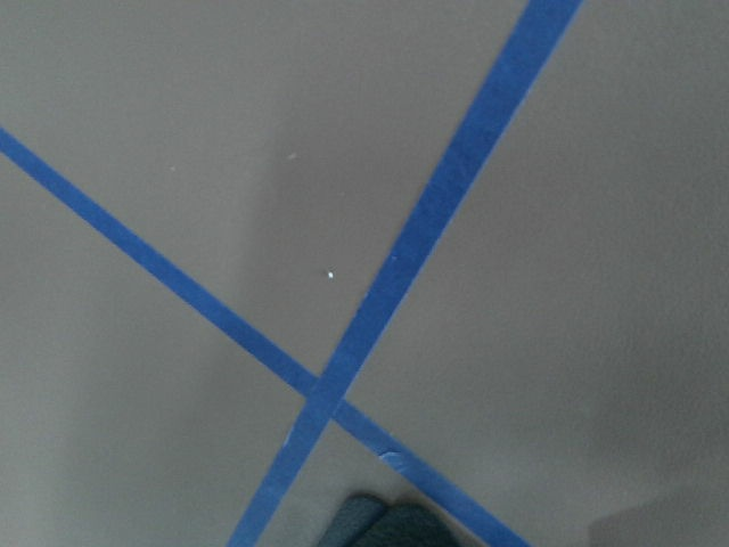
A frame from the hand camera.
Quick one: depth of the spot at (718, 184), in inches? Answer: That's 4.4 in.
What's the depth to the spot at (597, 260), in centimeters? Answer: It's about 12.6 cm away.
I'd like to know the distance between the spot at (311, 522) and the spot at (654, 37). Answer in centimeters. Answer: The distance is about 18.5 cm.
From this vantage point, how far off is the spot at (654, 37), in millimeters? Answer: Around 109 mm.
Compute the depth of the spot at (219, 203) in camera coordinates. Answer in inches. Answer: It's about 6.8 in away.
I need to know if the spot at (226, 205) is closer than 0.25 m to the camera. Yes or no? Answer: yes
